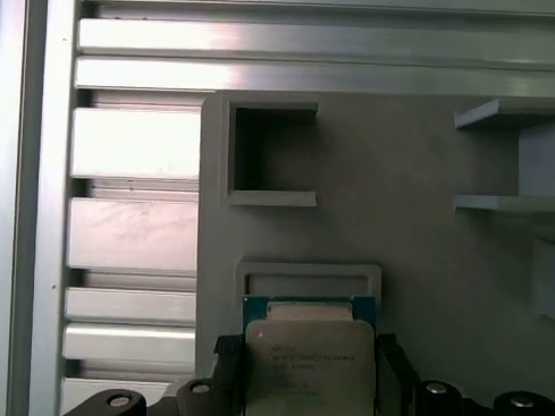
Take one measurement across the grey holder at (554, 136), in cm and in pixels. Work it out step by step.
Real size ≈ 3.6 cm
Edges: (523, 210), (524, 106)
Apparent size = √((524 − 523)² + (210 − 106)²) = 104 px
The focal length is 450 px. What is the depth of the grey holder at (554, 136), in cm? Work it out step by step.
Distance = focal length × real size / apparent size = 450 × 3.6 / 104 = 15.6 cm
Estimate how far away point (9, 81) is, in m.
0.198
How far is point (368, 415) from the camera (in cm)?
14.6
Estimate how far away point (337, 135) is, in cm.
19.1
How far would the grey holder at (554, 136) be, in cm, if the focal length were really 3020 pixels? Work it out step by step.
Distance = focal length × real size / apparent size = 3020 × 3.6 / 104 = 104.5 cm
